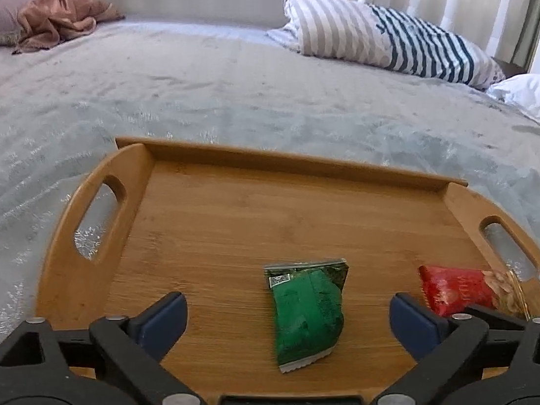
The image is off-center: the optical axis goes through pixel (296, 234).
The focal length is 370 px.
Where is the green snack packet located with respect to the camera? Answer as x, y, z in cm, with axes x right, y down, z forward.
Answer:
(0.7, 5.7, 18.9)
